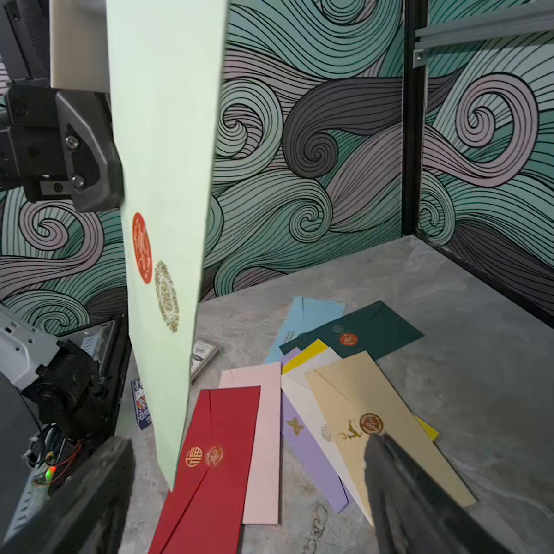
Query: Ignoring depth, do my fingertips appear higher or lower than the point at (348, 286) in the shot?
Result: lower
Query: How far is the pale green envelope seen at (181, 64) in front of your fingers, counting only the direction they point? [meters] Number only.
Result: 0.017
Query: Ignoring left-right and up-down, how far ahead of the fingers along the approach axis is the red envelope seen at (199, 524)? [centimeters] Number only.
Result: 14.9
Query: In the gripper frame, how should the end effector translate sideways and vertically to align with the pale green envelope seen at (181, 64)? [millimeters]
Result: 14 left; 96 up
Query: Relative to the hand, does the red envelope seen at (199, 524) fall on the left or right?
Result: left
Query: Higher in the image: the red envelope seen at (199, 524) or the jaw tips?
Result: the jaw tips
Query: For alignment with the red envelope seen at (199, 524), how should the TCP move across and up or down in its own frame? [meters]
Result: 0.055 left; 0.336 down
